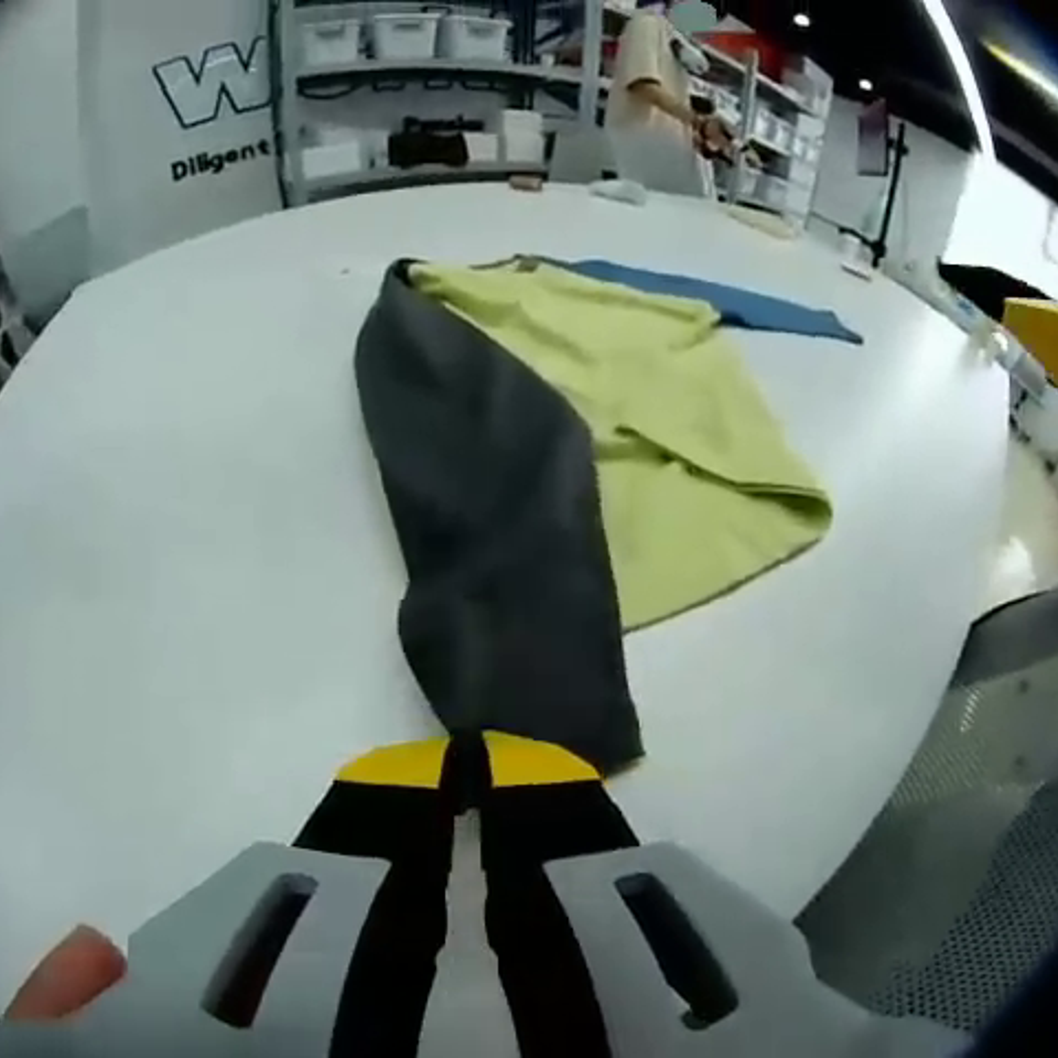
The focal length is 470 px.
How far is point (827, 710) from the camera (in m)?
0.144
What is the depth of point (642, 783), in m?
0.135
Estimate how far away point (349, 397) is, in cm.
27.3
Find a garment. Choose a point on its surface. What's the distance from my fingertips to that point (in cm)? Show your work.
Where the fingertips would meet: pixel (464, 708), depth ≈ 12.4 cm
Garment: pixel (510, 611), depth ≈ 16.5 cm
Ahead = object depth − fingertip depth = 16.5 − 12.4 = 4.1 cm
Right of the fingertips ≈ 1.6 cm
Down from the fingertips ≈ -2.1 cm
Straight-line distance = √(ahead² + right² + down²) = √(4.1² + 1.6² + (-2.1)²) = 4.9 cm
